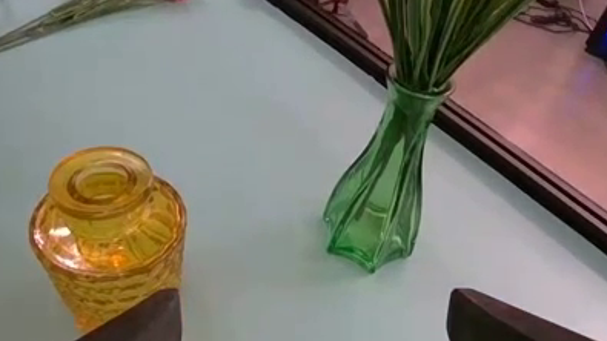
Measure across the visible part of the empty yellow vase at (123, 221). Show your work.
Actual size ≈ 7.0 cm
Edges: (40, 262), (179, 194)
Size in the image = √((179 − 40)² + (262 − 194)²) = 155 px
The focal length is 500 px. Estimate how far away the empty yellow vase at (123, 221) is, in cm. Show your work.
Depth = focal length × actual size ÷ size in the image = 500 × 7.0 ÷ 155 = 22.6 cm
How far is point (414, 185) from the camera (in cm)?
29.7
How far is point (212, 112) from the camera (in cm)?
43.0
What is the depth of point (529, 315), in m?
0.09
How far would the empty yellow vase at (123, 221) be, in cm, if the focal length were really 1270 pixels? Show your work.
Depth = focal length × actual size ÷ size in the image = 1270 × 7.0 ÷ 155 = 57.4 cm
